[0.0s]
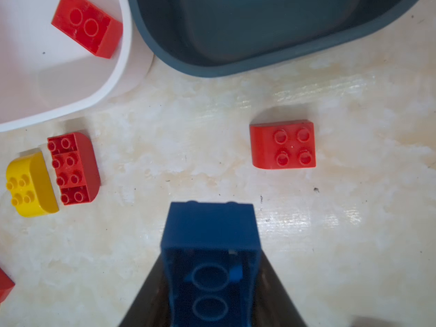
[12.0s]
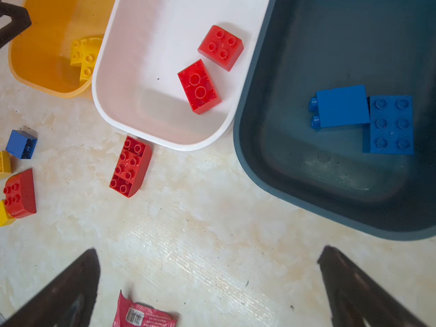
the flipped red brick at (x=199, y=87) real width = 3.3 cm
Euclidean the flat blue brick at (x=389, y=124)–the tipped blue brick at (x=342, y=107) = 4.3 cm
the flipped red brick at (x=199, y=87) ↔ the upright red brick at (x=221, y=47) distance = 5.0 cm
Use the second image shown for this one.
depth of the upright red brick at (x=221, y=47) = 26.2 cm
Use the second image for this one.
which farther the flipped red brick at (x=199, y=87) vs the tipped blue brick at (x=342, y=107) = the flipped red brick
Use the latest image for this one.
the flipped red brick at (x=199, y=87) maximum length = 5.2 cm
